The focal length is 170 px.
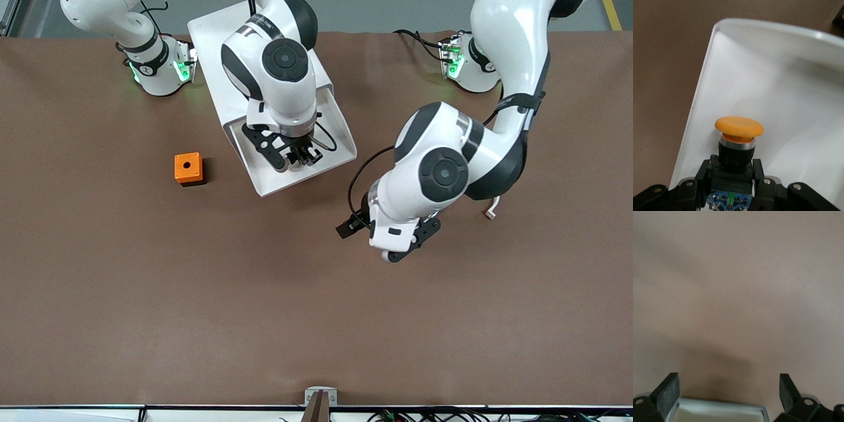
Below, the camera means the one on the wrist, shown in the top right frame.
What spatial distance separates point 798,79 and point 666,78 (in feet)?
0.952

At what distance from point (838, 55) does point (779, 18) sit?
0.261 metres

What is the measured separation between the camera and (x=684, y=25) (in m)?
0.355

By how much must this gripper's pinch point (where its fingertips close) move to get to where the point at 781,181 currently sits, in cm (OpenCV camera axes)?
(5.5, 2.6, 2.6)

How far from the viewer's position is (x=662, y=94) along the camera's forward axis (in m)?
0.375

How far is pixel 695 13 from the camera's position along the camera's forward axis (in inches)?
13.86

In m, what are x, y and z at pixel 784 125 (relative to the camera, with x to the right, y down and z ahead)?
(0.053, 0.023, 0.191)

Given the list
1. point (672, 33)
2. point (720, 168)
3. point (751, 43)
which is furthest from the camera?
point (672, 33)

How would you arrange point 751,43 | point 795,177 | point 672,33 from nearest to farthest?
point 751,43
point 795,177
point 672,33

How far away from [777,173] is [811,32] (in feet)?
0.496

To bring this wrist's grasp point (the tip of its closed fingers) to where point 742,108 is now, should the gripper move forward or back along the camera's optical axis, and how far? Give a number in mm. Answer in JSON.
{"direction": "forward", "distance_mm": 22}

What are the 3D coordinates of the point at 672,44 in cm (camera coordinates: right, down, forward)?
(-13.9, -12.8, 35.9)

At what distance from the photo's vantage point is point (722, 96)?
181 mm

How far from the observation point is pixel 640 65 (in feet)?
1.191

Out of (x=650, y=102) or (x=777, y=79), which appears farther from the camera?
(x=650, y=102)

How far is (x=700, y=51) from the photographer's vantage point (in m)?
0.364

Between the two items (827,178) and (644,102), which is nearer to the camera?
(827,178)

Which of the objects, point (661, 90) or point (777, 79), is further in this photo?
point (661, 90)

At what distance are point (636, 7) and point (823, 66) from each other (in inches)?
14.65

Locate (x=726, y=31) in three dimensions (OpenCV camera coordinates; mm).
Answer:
(-11, -72, 165)

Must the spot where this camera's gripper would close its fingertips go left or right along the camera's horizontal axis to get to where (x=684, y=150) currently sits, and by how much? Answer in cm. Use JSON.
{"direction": "left", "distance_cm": 5.2}

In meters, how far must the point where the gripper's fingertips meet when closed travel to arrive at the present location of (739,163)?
0.037

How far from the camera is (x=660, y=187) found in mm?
111

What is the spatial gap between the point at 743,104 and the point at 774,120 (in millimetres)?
39

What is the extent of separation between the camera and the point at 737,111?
185 mm

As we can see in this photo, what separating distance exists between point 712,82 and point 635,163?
347 mm

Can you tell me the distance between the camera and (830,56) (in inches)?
6.00
